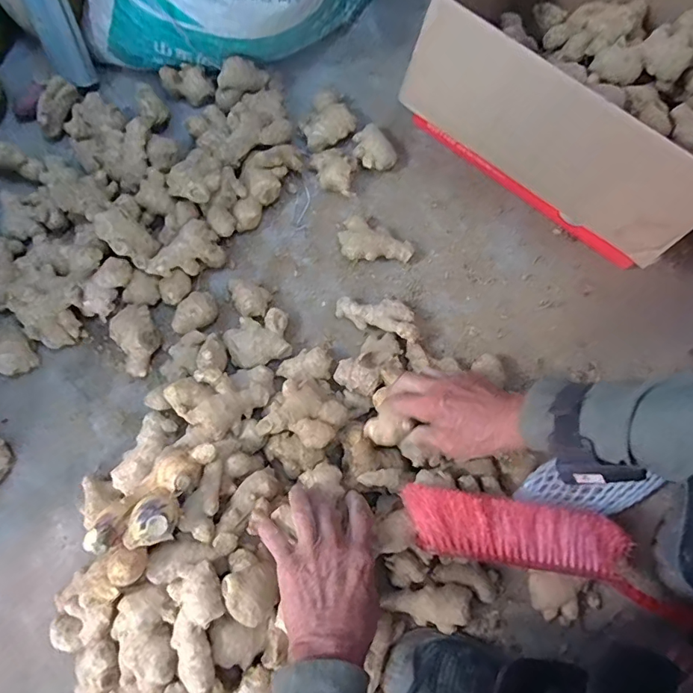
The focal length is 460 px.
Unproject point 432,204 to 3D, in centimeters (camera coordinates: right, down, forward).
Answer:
(12.9, -21.2, 69.0)

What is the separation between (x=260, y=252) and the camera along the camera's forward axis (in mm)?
674

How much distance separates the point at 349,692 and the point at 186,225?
0.55 metres

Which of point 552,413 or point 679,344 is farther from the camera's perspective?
point 679,344

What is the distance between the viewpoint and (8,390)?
0.62 meters

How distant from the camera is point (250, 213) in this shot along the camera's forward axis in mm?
656

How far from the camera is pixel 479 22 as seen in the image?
510 millimetres

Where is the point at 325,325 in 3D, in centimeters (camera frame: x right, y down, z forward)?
(-2.9, -2.9, 64.1)

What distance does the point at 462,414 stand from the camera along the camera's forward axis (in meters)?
0.44

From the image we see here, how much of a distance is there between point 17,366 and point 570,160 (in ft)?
2.41

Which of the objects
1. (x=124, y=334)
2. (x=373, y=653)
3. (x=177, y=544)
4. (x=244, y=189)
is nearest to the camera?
(x=177, y=544)

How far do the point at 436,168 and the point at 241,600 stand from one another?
0.63 metres

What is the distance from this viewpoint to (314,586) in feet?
1.29

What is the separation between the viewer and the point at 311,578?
1.310ft

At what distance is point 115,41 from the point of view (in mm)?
693

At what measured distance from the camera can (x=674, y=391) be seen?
1.051 ft

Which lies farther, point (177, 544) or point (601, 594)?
point (601, 594)

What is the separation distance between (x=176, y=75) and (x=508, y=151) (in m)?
0.51

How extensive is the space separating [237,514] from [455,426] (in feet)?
0.80

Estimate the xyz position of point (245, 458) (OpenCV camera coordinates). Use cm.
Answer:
(-11.4, 12.6, 51.9)

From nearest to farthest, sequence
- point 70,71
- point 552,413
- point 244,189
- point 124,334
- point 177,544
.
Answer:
point 552,413
point 177,544
point 124,334
point 244,189
point 70,71

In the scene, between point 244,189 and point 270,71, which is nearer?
point 244,189

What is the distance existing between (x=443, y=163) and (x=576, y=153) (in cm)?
23.0
